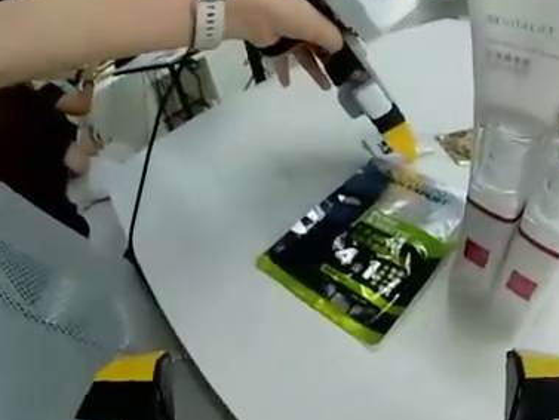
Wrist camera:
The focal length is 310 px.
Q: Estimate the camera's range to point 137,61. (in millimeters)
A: Along the camera's viewing axis, point 137,61 is 628 millimeters out.
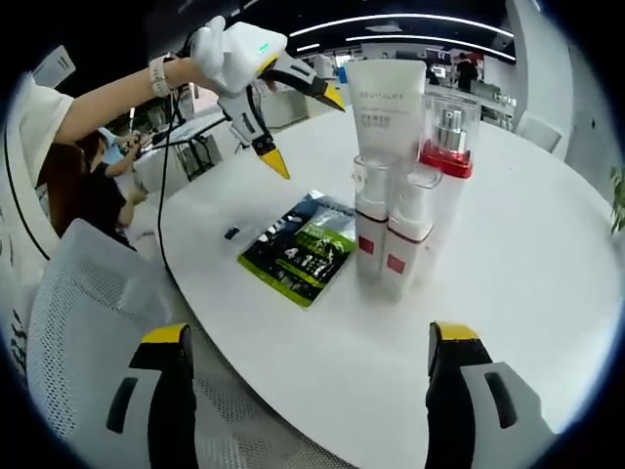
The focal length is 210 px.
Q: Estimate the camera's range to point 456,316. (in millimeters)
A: Along the camera's viewing axis, point 456,316 is 147 millimeters out.
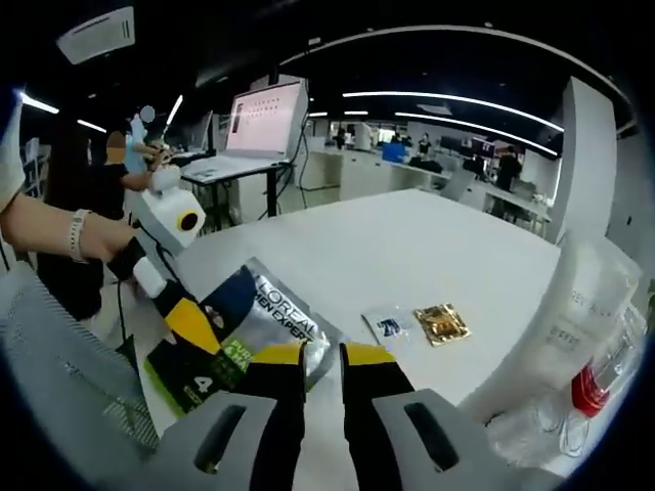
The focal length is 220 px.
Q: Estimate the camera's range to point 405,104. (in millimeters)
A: Along the camera's viewing axis, point 405,104 is 3980 millimeters out.
